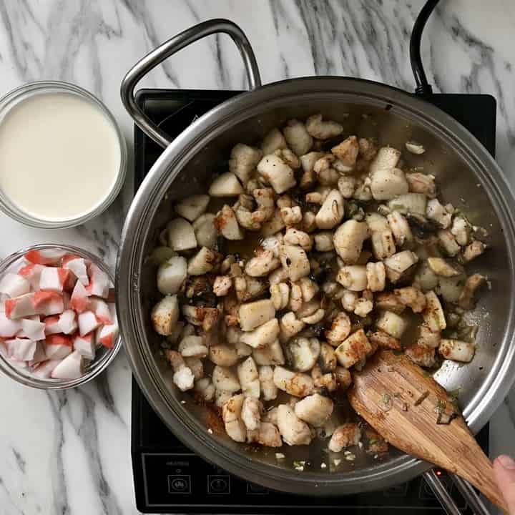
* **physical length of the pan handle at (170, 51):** 0.099m.
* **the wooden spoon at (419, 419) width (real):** 0.056m.
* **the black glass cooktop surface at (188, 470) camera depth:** 0.839m.
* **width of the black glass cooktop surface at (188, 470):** 0.286m.
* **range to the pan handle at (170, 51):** 0.736m.
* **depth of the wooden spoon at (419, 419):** 0.792m.
